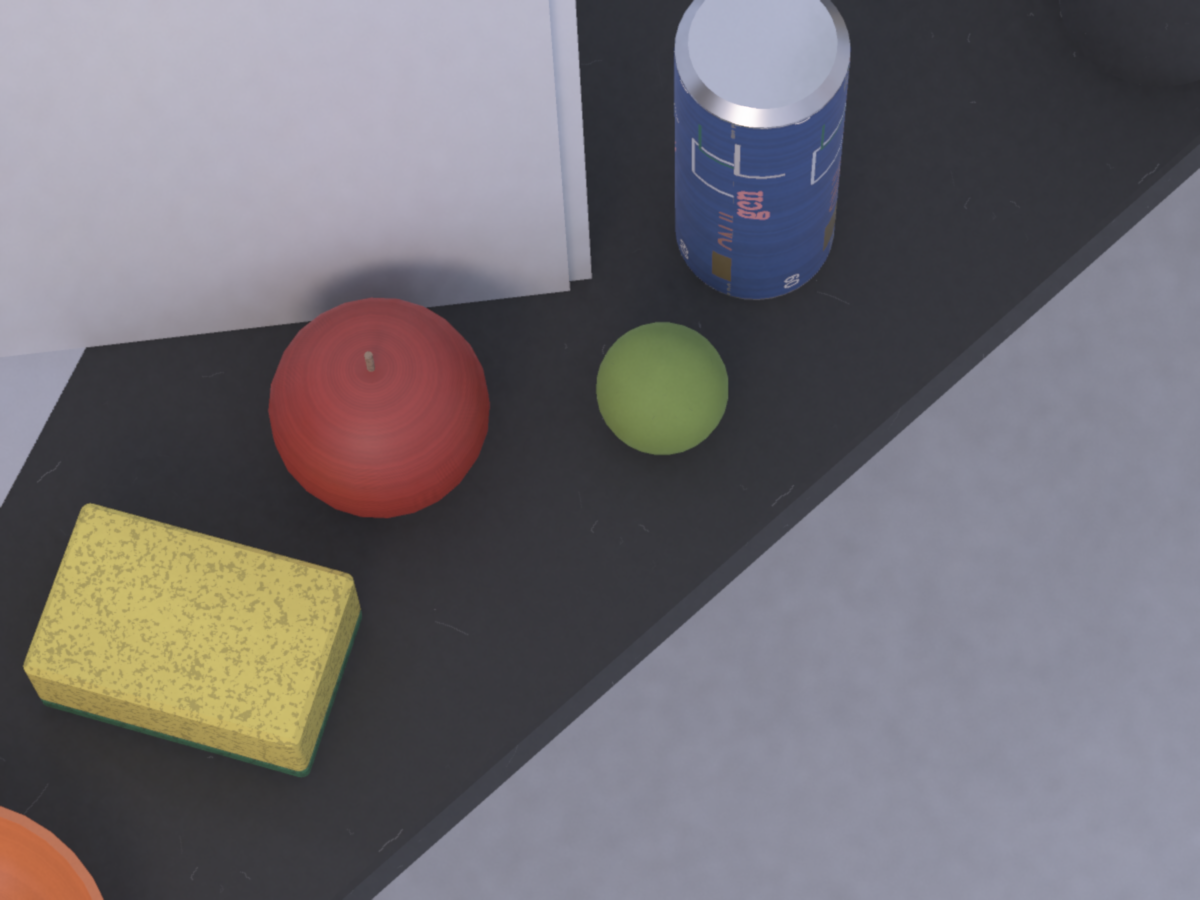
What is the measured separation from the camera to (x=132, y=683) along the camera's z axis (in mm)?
1094

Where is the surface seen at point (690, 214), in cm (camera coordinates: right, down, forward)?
(2.9, -7.6, 113.7)

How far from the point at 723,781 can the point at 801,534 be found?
0.143 metres

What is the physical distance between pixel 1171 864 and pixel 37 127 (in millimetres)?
959

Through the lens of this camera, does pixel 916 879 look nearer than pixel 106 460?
No

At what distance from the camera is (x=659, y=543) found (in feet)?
3.757

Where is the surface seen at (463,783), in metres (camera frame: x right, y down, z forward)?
(-0.043, 0.106, 1.117)

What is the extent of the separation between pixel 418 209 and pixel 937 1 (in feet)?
0.720

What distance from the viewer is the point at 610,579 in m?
1.141

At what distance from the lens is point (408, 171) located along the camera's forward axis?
3.553 ft

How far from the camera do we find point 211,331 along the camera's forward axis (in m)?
1.175

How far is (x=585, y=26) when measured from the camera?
1.216 m

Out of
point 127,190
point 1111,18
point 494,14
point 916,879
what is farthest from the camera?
point 916,879

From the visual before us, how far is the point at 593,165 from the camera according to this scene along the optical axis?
1.196 meters

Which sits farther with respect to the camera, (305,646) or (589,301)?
(589,301)

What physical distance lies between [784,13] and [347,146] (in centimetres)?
13.8

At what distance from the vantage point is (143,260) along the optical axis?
3.671 ft
